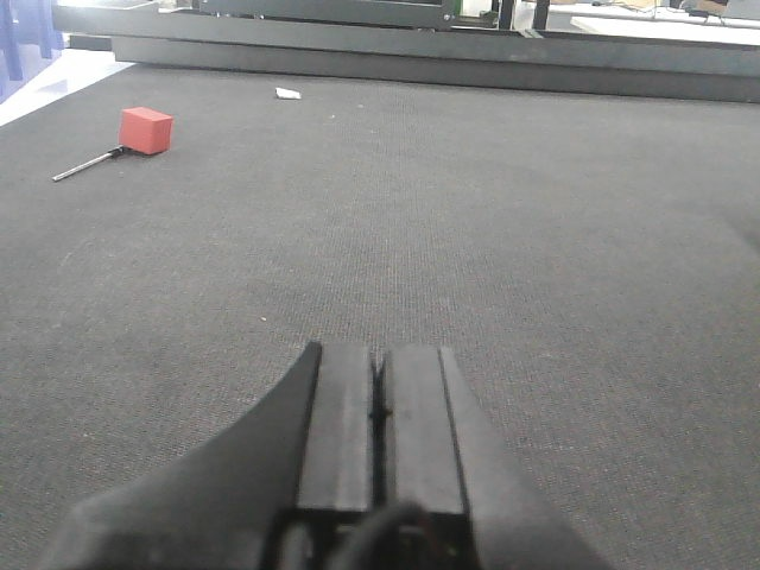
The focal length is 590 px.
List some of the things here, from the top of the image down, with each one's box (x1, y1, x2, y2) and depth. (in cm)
small white object: [276, 88, 302, 100], 83.0 cm
red cube: [119, 107, 173, 154], 56.3 cm

